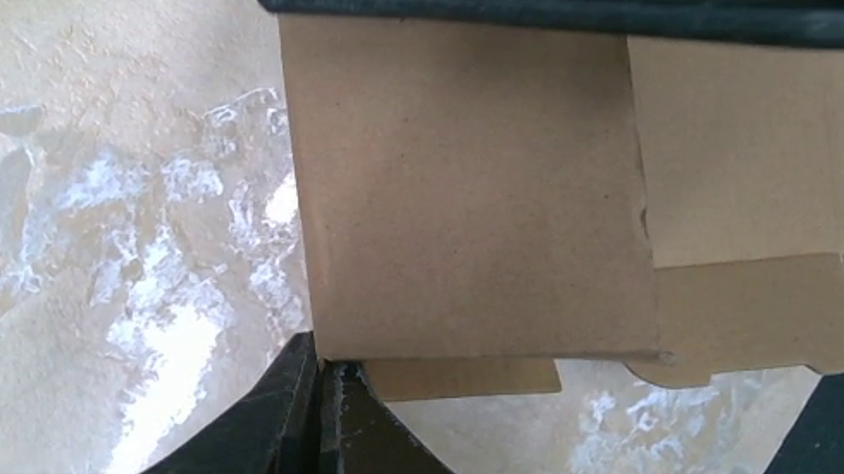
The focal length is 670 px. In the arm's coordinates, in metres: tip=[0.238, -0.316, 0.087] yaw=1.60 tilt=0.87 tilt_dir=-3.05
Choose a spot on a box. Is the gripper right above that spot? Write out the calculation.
Box: at (524, 197)
Spot straight below the gripper: (349, 318)
Gap right in the picture ≈ 0.038 m
Gap up in the picture ≈ 0.031 m
Picture right, in the arm's axes = (cos(yaw), sin(yaw)) = (cos(1.60), sin(1.60)) = (-0.029, 1.000)
Picture up, in the arm's axes = (-sin(yaw), cos(yaw)) = (-1.000, -0.029)
Move = gap right × picture right + gap up × picture up = 0.038 × (-0.029, 1.000) + 0.031 × (-1.000, -0.029) = (-0.032, 0.037) m
Goal = tip + move = (0.238, -0.316) + (-0.032, 0.037) = (0.206, -0.279) m
Length of the move = √((-0.032)² + 0.037²) = 0.049 m
Lined up (within 0.02 m)? 0.049 ≥ 0.02, so no
